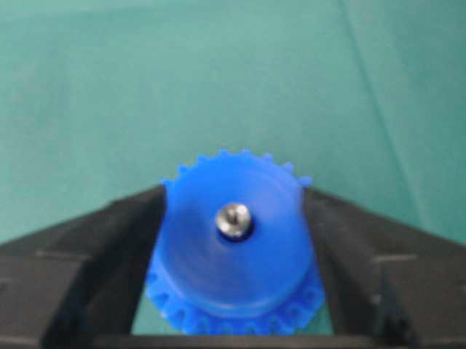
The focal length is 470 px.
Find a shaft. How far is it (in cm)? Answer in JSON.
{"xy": [233, 219], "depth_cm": 16.6}
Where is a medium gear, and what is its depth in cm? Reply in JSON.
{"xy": [234, 251], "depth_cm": 16.5}
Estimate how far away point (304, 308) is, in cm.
17.1
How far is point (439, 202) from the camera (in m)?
0.218
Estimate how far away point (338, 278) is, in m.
0.127
